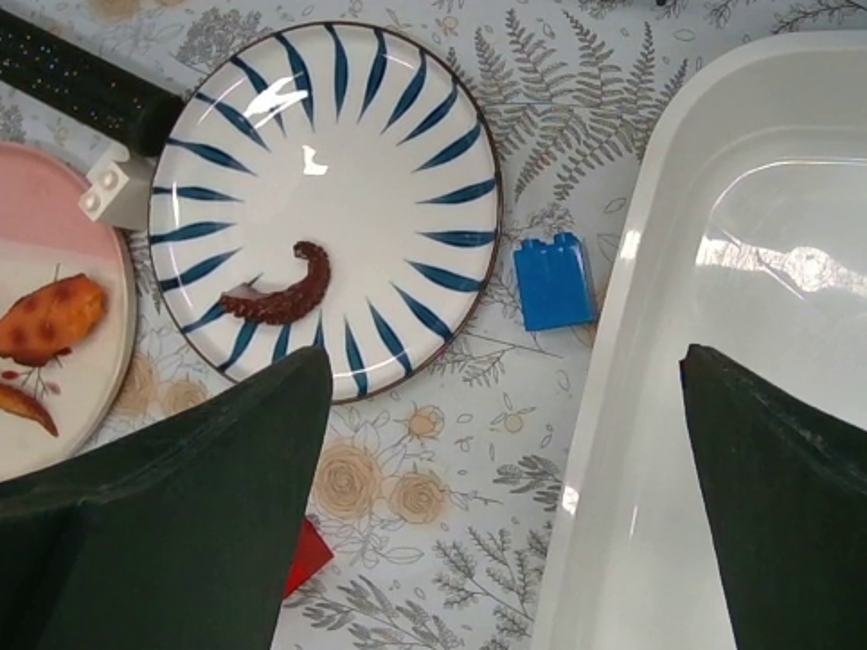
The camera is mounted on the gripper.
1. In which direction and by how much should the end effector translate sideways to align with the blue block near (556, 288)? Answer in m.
Right by 0.022 meters.
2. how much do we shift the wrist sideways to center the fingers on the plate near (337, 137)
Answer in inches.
Left by 3.7 inches.
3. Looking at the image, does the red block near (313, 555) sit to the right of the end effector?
No.
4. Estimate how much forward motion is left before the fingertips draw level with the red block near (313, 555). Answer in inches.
1.5 inches.
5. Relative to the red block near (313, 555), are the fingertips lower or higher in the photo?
Higher.
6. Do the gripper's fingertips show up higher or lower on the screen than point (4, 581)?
Higher.
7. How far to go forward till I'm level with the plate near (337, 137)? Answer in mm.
219 millimeters.
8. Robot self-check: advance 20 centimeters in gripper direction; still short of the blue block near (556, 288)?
No.
